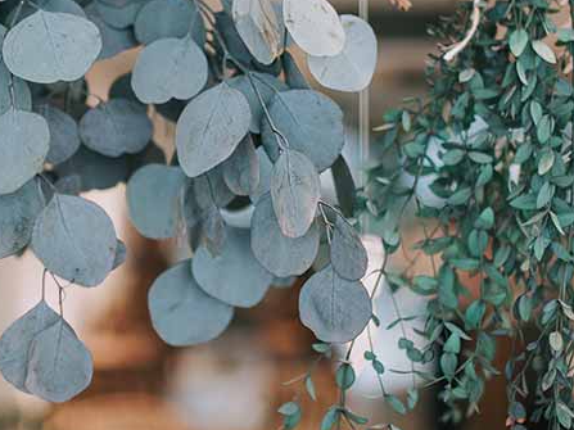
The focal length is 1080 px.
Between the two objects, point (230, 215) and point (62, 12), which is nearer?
point (62, 12)

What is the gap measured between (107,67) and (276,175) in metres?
4.90

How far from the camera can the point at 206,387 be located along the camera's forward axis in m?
4.63

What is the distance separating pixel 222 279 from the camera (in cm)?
83

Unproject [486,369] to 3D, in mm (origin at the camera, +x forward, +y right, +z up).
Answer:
(911, 166, -128)

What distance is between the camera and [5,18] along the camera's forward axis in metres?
0.83

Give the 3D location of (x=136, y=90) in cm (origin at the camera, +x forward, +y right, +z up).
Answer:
(79, -11, 9)

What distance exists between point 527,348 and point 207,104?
0.33 meters

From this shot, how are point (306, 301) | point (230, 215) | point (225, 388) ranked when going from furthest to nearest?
point (225, 388) → point (230, 215) → point (306, 301)

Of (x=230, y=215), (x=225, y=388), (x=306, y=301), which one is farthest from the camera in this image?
(x=225, y=388)

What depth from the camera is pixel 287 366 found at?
16.0 feet

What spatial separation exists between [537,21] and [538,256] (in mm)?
188

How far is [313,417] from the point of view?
4.23 metres

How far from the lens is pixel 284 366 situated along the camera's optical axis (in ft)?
16.0

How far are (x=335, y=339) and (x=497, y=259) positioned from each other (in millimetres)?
186

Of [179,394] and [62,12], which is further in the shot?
[179,394]

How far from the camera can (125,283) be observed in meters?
5.41

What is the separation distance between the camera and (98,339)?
5039 millimetres

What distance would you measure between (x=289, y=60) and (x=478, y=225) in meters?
0.22

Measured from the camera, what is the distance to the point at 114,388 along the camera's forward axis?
5.06 meters

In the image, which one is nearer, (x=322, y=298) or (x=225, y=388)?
(x=322, y=298)

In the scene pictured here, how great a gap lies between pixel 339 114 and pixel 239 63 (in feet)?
0.36

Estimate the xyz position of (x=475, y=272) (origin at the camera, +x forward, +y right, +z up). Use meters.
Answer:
(0.92, 0.16, -0.05)
